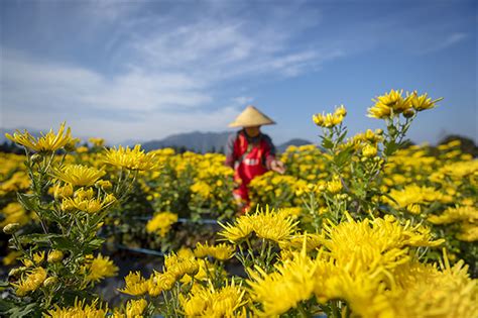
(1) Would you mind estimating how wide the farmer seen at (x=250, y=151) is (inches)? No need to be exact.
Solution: 18in
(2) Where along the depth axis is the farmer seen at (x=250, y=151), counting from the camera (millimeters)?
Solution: 3045mm
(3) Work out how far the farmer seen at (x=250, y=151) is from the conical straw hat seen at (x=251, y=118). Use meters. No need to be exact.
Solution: 0.31m
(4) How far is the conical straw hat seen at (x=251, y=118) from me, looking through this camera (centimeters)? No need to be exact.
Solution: 300cm
